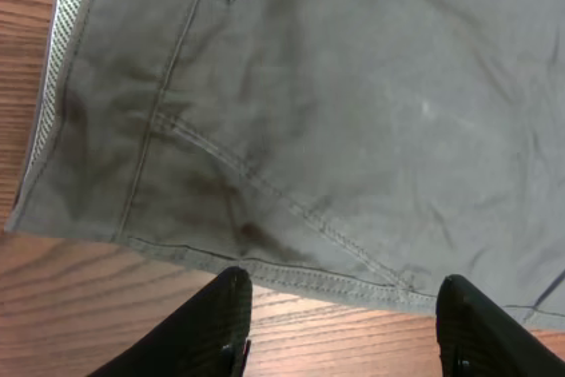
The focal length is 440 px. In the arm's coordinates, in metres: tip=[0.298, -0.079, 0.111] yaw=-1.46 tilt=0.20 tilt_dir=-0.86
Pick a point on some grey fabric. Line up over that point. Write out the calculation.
Grey fabric: pixel (404, 90)
Where the gripper would land: (304, 125)
Error right in the picture ≈ 0.049 m
Error up in the picture ≈ 0.016 m
Picture right, in the arm's axes = (cos(yaw), sin(yaw)) = (cos(-1.46), sin(-1.46)) = (0.111, -0.994)
Picture up, in the arm's axes = (-sin(yaw), cos(yaw)) = (0.994, 0.111)
Move = error right * picture right + error up * picture up = 0.049 * (0.111, -0.994) + 0.016 * (0.994, 0.111) = (0.021, -0.047) m
Target = tip + move = (0.298, -0.079) + (0.021, -0.047) = (0.319, -0.126) m
Length of the move = sqrt(0.021^2 + (-0.047)^2) = 0.051 m
Lined up already (within 0.02 m)? 0.051 >= 0.02, so no
